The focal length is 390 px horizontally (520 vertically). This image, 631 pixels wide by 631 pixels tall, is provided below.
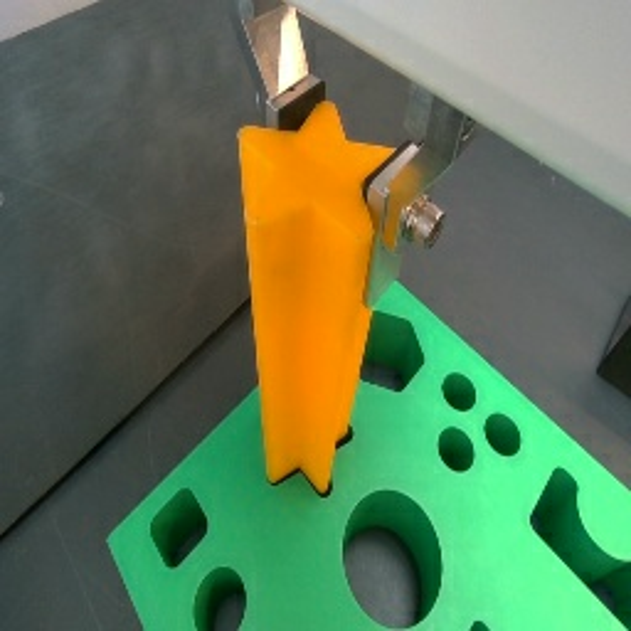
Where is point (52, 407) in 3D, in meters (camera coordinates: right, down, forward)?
(-0.182, 0.048, 0.272)

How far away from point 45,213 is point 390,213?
267mm

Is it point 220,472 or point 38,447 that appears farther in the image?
point 38,447

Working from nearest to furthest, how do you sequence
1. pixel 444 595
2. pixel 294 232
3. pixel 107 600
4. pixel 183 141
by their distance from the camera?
pixel 294 232 < pixel 444 595 < pixel 107 600 < pixel 183 141

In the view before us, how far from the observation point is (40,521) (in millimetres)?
271

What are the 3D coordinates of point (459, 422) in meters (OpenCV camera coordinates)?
(0.097, 0.050, 0.247)

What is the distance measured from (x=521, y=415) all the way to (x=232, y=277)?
0.248m

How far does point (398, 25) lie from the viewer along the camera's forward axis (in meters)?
0.076

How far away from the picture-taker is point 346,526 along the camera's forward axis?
0.221 m

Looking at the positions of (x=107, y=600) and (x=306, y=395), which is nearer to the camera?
(x=306, y=395)

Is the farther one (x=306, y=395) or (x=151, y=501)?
(x=151, y=501)

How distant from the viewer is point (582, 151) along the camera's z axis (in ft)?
0.207

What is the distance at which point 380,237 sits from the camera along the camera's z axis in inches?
4.43

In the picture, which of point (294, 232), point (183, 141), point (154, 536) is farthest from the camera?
point (183, 141)

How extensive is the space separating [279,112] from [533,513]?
259mm

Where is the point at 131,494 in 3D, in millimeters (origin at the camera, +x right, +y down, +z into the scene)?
(-128, 96, 279)

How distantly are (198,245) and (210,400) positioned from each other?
103mm

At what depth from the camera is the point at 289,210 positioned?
0.114m

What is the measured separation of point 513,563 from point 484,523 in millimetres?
20

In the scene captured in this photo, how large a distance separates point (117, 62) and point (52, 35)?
0.134 feet

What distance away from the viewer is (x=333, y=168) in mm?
123

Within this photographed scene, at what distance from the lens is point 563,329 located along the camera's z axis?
0.344 m

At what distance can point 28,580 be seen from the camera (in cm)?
25.2
